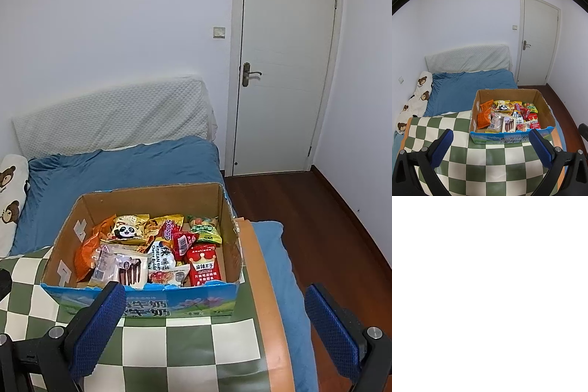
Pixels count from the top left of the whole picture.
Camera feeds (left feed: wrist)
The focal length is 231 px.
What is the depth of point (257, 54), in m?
1.332
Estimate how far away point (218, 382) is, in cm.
30.8
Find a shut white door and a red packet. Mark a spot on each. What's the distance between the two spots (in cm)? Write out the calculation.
Shut white door: at (283, 72), depth: about 145.8 cm
Red packet: at (204, 266), depth: about 46.4 cm
Gap in the image plane: about 137.1 cm
Depth gap = 145.8 - 46.4 = 99.4 cm
Total distance = sqrt(gap in the image plane^2 + depth gap^2) = sqrt(137.1^2 + 99.4^2) = 169.3 cm
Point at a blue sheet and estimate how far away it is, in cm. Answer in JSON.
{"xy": [127, 168], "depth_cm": 133.4}
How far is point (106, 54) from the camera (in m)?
1.128
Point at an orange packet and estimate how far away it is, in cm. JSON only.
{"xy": [87, 253], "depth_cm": 41.6}
